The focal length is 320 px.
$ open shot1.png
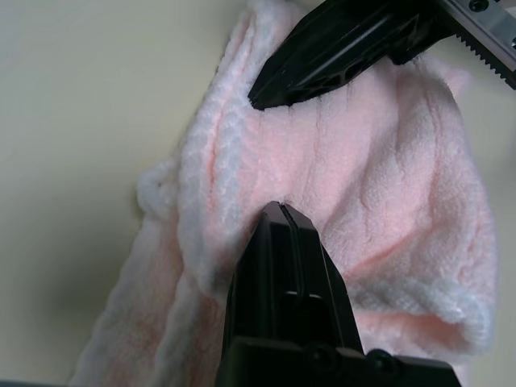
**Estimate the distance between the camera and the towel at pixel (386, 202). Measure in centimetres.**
Approx. 14.0 cm

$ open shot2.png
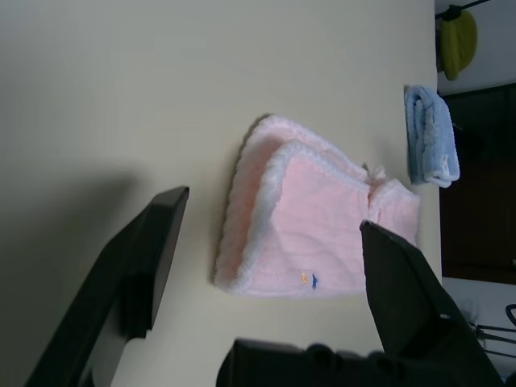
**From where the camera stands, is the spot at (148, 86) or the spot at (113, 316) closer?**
The spot at (113, 316)

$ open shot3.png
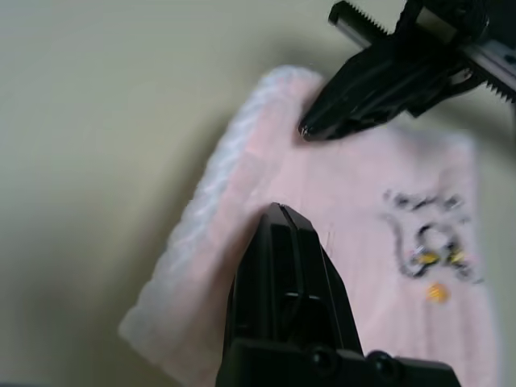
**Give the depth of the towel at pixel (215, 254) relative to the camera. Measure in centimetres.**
Approx. 11.5 cm

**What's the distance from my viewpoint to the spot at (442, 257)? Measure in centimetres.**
Approx. 15.6 cm

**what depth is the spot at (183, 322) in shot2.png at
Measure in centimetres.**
Approx. 16.2 cm

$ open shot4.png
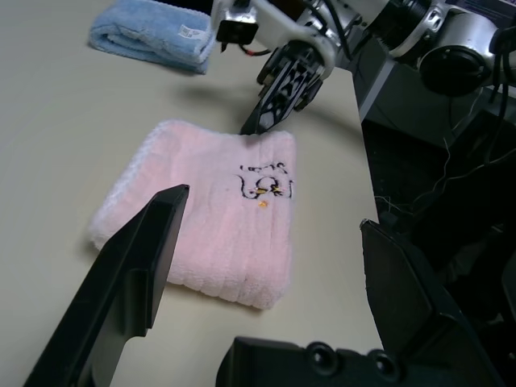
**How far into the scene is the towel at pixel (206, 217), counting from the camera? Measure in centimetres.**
Approx. 22.4 cm

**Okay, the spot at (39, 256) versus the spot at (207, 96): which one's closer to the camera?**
The spot at (39, 256)

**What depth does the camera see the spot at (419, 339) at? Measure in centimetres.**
Approx. 8.3 cm

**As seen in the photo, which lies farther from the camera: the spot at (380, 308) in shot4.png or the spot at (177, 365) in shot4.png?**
The spot at (177, 365) in shot4.png

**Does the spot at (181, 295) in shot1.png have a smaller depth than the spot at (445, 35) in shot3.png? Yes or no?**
Yes

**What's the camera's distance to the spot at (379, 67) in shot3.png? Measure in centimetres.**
Approx. 15.7 cm

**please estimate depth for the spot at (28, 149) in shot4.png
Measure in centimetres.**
Approx. 25.9 cm

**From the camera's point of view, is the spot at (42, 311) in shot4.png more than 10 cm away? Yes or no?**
Yes

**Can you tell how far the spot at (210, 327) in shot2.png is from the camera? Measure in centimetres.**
Approx. 17.3 cm

